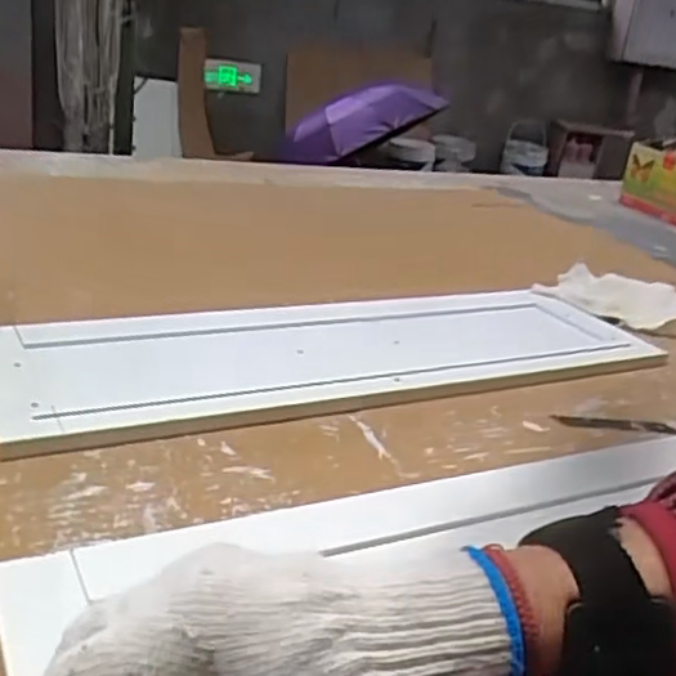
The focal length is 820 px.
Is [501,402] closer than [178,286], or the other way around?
[501,402]

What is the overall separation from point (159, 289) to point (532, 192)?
0.746 metres

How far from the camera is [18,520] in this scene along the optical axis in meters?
0.432

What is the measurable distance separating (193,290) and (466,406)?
74.8cm

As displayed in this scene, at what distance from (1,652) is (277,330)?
41.0cm

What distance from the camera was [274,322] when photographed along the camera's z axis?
28.52 inches

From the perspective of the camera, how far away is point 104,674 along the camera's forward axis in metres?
0.210

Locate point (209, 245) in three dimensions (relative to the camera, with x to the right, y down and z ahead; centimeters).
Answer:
(-20.6, -14.7, 129.6)

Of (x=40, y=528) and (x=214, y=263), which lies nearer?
(x=40, y=528)

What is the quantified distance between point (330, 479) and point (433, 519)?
7.2 centimetres

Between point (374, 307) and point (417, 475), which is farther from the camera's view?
point (374, 307)

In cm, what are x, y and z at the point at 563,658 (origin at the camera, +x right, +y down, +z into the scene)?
(6.6, 9.4, 24.1)

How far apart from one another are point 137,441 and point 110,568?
5.34 inches

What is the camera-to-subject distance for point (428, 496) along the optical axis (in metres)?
0.491

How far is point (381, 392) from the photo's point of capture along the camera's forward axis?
2.033ft

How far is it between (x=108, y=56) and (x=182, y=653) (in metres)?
1.438

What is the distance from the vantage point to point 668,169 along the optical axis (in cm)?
147.9

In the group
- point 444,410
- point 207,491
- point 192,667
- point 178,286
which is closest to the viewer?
point 192,667

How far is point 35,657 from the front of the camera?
1.109ft

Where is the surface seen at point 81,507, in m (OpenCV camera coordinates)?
(-0.143, 0.095, 0.450)

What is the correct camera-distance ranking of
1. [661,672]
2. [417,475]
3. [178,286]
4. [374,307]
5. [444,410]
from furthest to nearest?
1. [178,286]
2. [374,307]
3. [444,410]
4. [417,475]
5. [661,672]

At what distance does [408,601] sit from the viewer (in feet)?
0.759

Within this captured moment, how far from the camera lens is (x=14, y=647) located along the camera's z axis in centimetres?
34.4
